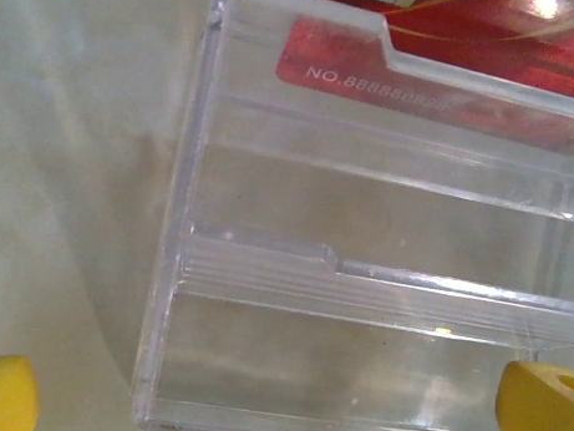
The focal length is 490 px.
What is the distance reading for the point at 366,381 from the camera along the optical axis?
0.131 metres

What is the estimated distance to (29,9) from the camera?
11.0 centimetres

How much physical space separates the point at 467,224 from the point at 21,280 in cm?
11.4

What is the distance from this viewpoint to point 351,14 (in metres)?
0.072

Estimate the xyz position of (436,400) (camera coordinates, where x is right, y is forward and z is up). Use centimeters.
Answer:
(4.0, 13.5, -5.0)

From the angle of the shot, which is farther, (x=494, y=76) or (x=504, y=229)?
(x=504, y=229)

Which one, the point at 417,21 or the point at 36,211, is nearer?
the point at 417,21

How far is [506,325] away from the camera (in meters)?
0.135

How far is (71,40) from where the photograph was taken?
112mm

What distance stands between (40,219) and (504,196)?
12.0cm

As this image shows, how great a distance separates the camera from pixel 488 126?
3.72 inches

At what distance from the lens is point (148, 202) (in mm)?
118

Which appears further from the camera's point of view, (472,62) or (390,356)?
(390,356)

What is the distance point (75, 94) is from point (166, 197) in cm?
3.3

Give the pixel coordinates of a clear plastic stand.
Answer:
[370,227]

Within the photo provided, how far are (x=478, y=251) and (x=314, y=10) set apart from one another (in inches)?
3.53

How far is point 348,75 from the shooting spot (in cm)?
8.6

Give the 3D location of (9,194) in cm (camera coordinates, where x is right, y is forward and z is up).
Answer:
(-6.5, 11.1, 0.5)
